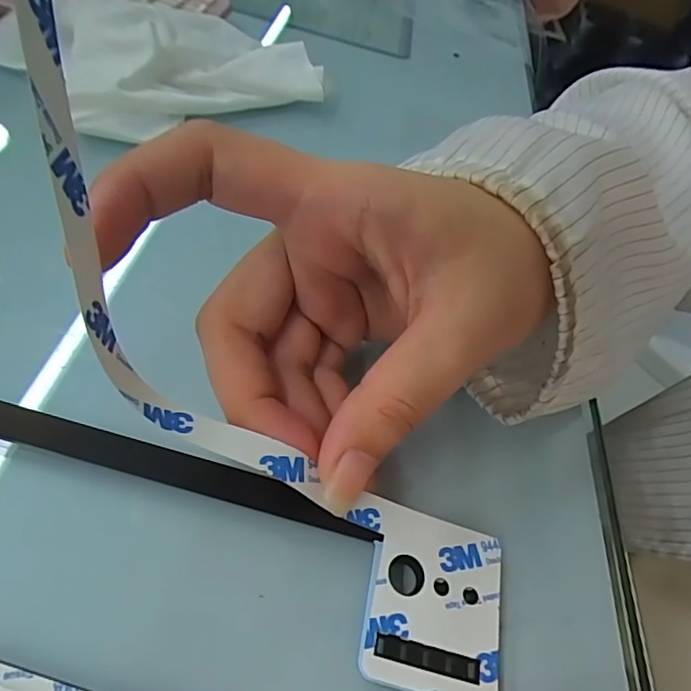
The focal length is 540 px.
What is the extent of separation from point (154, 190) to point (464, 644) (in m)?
0.140

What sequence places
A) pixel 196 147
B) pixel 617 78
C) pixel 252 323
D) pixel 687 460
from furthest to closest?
pixel 617 78, pixel 687 460, pixel 252 323, pixel 196 147

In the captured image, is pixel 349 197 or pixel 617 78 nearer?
pixel 349 197

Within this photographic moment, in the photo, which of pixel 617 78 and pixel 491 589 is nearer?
pixel 491 589

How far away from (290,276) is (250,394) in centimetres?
3.7

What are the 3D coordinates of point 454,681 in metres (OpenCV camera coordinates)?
(0.027, 0.085, 0.134)

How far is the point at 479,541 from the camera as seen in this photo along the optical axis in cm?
15.8

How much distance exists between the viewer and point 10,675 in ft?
0.377

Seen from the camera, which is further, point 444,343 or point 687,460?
point 687,460

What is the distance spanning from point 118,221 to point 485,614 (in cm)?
13.8

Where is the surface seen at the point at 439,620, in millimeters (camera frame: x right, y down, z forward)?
(25, 74, 143)

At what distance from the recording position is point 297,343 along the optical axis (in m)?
0.167

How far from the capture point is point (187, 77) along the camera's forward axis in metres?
0.286

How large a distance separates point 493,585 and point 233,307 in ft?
0.351

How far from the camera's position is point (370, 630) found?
0.136m

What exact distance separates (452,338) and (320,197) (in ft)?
0.162

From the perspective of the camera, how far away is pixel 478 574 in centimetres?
15.2

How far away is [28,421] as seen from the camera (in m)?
0.155

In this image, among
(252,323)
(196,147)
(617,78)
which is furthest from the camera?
(617,78)

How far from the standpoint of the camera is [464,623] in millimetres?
144

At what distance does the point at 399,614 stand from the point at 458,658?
1.8cm

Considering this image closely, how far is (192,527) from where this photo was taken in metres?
0.152

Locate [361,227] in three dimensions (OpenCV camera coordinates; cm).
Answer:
(0.4, -3.1, 14.3)
